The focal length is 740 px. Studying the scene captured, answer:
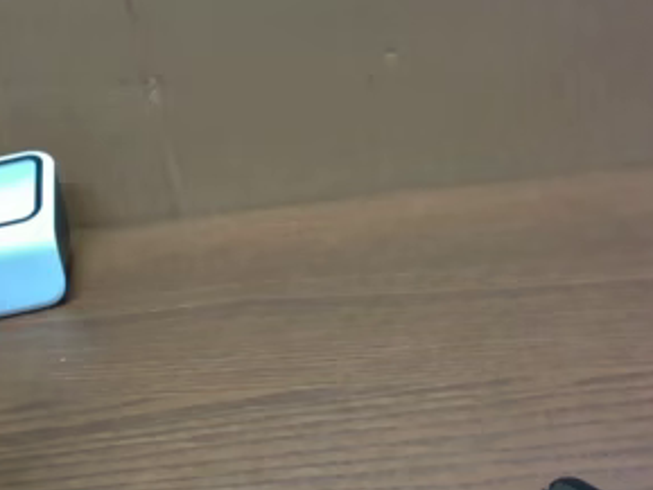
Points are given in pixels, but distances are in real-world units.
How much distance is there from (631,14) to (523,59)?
75 mm

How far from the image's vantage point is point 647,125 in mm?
600

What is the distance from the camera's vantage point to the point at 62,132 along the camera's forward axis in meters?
0.614

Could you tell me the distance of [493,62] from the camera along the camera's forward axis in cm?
58.0

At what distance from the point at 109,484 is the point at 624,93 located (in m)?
0.462

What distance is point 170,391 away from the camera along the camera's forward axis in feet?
1.374

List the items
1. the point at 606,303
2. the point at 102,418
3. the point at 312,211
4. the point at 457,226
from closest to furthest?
1. the point at 102,418
2. the point at 606,303
3. the point at 457,226
4. the point at 312,211

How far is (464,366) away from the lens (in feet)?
1.360

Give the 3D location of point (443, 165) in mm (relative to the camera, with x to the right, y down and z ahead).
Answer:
(91, -64, 620)

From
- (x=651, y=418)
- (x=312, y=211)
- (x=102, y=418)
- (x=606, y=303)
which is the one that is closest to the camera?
(x=651, y=418)

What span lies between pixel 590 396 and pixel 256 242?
0.911 ft

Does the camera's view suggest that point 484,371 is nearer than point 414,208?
Yes

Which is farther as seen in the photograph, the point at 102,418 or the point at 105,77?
the point at 105,77

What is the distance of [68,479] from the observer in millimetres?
360

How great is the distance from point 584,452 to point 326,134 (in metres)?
0.336

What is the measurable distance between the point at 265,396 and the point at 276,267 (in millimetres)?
148

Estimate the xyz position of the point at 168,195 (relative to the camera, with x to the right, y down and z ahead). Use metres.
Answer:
(-0.142, -0.044, 0.640)

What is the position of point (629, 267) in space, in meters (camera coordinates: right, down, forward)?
(0.179, 0.014, 0.486)

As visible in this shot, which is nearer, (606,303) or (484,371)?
(484,371)

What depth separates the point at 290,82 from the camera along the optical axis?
23.23 inches

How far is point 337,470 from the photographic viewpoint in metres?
0.354

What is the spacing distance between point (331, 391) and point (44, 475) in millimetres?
160

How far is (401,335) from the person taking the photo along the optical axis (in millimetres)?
446
